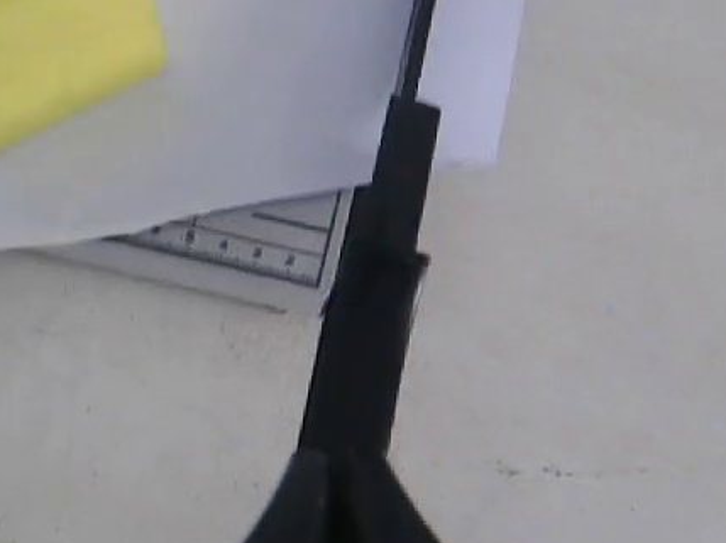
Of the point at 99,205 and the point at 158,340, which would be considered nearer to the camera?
the point at 99,205

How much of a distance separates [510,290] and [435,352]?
0.035 m

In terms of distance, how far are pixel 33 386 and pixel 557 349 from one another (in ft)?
0.567

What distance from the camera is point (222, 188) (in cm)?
24.7

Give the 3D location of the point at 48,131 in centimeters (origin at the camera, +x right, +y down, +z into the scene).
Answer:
(-9.3, -4.2, 24.7)

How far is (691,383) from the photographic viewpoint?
28.6cm

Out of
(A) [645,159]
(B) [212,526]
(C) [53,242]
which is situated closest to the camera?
(C) [53,242]

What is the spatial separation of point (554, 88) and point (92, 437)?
0.203 meters

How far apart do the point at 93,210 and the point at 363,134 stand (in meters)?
0.083

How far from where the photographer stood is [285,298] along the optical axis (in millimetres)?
254

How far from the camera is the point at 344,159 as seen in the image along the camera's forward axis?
253 mm

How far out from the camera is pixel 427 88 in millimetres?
264

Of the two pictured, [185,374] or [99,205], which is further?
[185,374]

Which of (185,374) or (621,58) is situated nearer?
(185,374)

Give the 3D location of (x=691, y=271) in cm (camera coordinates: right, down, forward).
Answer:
(11.5, 0.0, 29.7)

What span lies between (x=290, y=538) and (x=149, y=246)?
6.49 inches

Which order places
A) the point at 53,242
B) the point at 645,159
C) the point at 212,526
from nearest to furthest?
the point at 53,242 → the point at 212,526 → the point at 645,159

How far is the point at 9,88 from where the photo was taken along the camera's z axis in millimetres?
218

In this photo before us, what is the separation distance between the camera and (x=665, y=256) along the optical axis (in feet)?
0.977

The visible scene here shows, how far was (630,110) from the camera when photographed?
12.31 inches

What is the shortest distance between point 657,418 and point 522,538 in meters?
0.062

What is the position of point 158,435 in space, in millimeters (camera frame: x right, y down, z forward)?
(-65, 52, 264)

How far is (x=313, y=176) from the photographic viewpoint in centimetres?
25.1
